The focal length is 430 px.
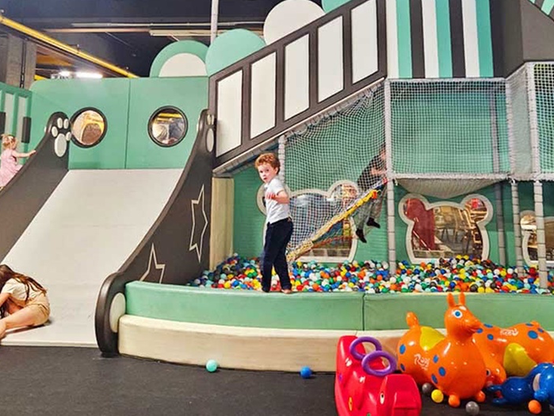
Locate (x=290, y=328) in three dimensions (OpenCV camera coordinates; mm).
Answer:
(93, 831, 2999)

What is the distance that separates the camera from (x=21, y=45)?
7836 millimetres

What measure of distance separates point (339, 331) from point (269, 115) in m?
3.31

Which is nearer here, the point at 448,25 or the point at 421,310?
the point at 421,310

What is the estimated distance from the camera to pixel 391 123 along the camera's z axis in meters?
5.60

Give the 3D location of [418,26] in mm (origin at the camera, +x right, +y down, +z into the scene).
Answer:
(1772, -2264, 5429)

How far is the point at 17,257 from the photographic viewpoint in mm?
4474

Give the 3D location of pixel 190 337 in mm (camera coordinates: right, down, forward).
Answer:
(-589, 878, 2948)

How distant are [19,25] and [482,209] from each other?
327 inches

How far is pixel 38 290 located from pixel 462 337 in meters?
3.33

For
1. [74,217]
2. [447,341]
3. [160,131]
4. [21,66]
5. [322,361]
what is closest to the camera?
[447,341]

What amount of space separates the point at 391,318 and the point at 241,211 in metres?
3.60

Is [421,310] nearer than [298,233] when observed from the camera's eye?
Yes

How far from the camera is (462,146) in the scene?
19.0ft

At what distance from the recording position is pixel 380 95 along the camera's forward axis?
554 centimetres

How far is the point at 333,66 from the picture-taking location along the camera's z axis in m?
5.48

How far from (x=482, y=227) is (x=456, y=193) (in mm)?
637

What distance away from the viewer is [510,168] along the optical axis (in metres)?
5.40

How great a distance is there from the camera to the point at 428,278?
505 centimetres

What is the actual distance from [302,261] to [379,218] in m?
1.23

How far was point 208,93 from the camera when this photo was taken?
5992 mm

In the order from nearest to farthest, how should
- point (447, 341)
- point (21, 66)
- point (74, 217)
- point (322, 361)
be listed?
point (447, 341), point (322, 361), point (74, 217), point (21, 66)

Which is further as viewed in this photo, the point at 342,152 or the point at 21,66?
the point at 21,66
